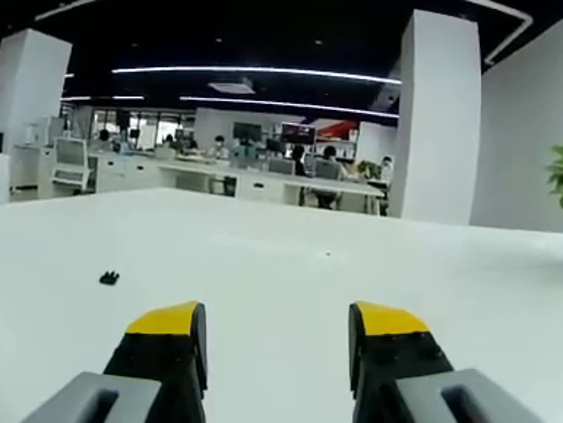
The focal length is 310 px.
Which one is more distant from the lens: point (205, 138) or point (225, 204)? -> Point (205, 138)
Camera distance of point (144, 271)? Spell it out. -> Three hundred eighty-six millimetres
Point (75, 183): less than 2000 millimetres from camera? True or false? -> False
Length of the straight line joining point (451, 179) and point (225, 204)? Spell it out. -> Two thousand seven hundred seventy-one millimetres
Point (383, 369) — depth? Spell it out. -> Seventy-two millimetres
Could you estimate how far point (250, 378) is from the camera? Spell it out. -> Two hundred thirty millimetres
